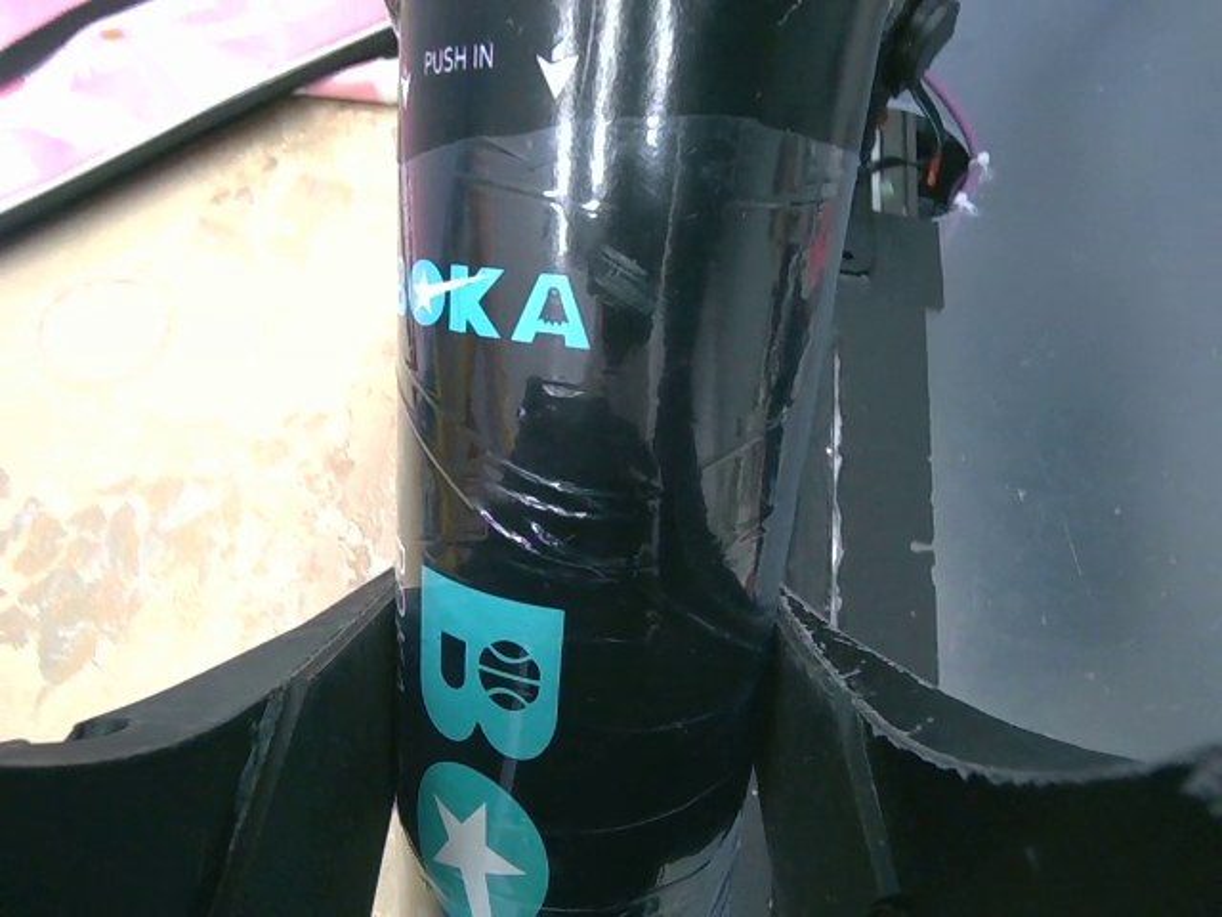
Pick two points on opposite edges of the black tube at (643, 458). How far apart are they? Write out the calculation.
Physical size ≈ 5.2 cm
Edges: (401, 458), (799, 458)
Apparent size = 799 - 401 = 398 px
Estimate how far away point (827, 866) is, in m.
0.087
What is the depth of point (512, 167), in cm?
8.0
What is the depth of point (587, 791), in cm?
9.7
